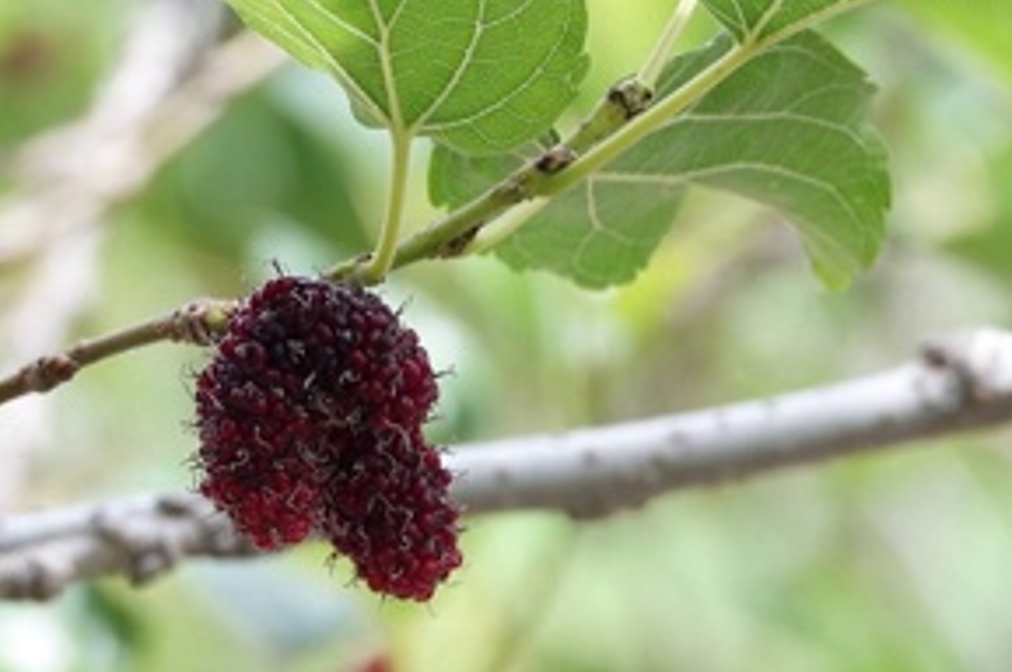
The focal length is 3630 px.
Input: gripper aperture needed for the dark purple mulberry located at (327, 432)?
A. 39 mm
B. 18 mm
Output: B.
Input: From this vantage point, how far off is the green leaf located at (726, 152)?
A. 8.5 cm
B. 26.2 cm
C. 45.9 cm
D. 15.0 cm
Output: B.
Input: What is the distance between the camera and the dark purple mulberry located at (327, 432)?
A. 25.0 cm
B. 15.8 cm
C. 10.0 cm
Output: A.
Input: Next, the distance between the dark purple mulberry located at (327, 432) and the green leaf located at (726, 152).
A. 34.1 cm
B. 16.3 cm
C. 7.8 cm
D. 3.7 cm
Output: D.
